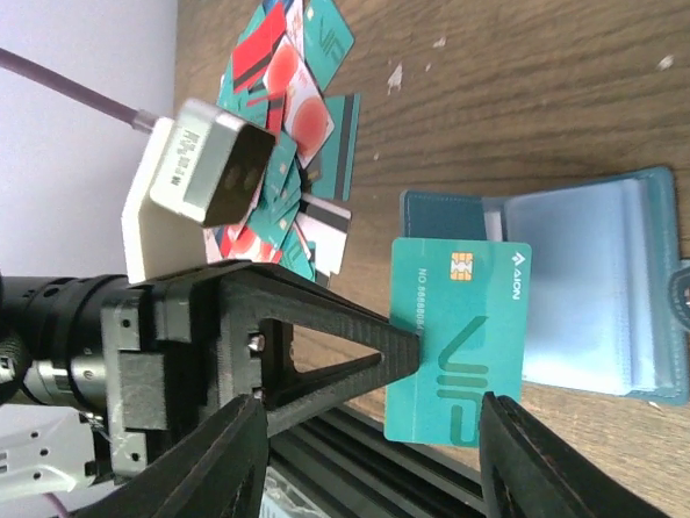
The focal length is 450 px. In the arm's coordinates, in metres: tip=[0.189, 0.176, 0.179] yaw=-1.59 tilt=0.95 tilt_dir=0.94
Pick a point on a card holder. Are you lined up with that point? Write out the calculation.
Card holder: pixel (589, 294)
Going straight down, the gripper lands at: (643, 349)
Gap right in the image ≈ -0.020 m
Gap up in the image ≈ 0.024 m
Image right, in the arm's axes = (cos(yaw), sin(yaw)) = (cos(-1.59), sin(-1.59)) = (-0.019, -1.000)
Image up, in the arm's axes = (-sin(yaw), cos(yaw)) = (1.000, -0.019)
Move = gap right × image right + gap up × image up = -0.020 × (-0.019, -1.000) + 0.024 × (1.000, -0.019) = (0.024, 0.020) m
New position = tip + move = (0.189, 0.176) + (0.024, 0.020) = (0.213, 0.196) m
Distance to move = √(0.024² + 0.020²) = 0.031 m
Lined up (within 0.02 m)? 0.031 ≥ 0.02, so no
